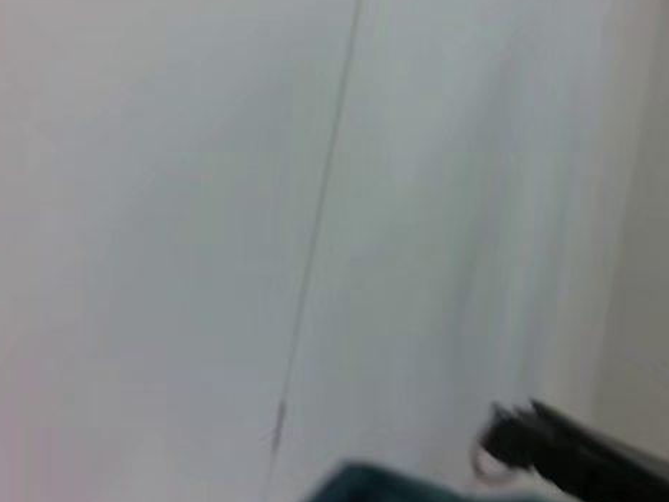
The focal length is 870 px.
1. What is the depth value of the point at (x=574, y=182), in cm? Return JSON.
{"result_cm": 135.3}
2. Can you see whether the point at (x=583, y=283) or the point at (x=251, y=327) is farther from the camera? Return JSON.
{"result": "point at (x=583, y=283)"}
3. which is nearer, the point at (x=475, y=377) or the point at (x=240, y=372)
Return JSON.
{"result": "point at (x=240, y=372)"}
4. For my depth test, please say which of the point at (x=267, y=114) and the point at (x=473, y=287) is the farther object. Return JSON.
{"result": "point at (x=473, y=287)"}
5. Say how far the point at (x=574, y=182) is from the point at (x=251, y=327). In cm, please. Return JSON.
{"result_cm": 79.8}
